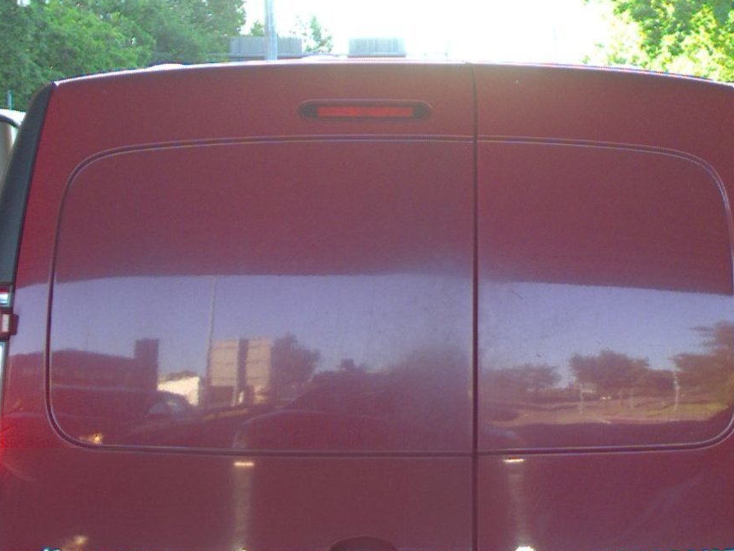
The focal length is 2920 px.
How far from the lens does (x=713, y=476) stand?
509 centimetres

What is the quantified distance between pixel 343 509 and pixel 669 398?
599 mm

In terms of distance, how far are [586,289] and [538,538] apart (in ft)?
1.44

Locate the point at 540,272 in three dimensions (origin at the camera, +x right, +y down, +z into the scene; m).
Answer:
(0.30, -0.01, 5.09)

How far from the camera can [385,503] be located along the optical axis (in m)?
5.06

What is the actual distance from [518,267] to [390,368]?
0.29 m

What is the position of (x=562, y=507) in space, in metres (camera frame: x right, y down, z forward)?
(0.34, 0.40, 5.08)

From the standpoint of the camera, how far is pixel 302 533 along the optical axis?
16.8ft

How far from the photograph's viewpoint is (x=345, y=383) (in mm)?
5079

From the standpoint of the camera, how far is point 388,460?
5095 millimetres

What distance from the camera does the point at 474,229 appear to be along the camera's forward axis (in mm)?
5112

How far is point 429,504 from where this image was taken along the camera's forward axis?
16.6 feet

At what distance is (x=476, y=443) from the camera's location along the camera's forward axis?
508 centimetres

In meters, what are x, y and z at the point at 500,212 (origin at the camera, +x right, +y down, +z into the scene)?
(0.23, -0.11, 5.09)

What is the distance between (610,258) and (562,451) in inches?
13.7

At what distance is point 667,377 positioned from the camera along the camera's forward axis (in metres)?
5.10

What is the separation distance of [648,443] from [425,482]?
397mm

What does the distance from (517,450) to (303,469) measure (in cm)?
37
